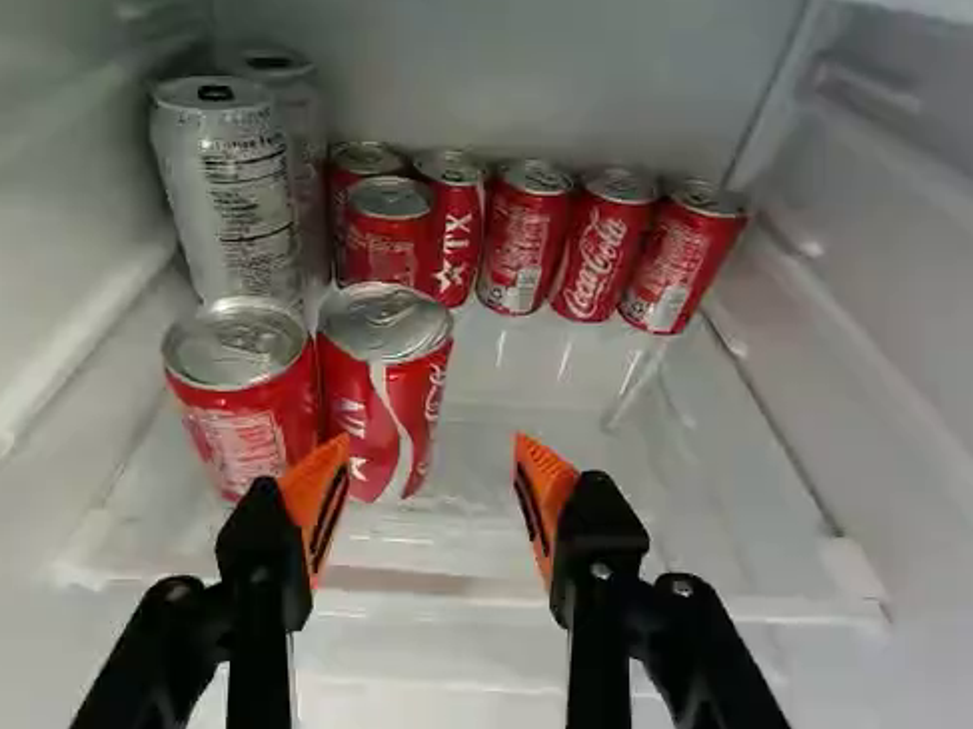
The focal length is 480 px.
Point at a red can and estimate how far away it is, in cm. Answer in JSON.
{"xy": [526, 224], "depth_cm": 32.2}
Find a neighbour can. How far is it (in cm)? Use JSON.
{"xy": [610, 220], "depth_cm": 31.6}
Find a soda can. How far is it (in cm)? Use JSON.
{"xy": [384, 338], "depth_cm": 20.0}
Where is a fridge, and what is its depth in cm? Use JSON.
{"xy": [828, 48], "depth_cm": 28.2}
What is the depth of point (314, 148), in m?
0.295
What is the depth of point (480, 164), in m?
0.331
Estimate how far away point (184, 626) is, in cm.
11.3
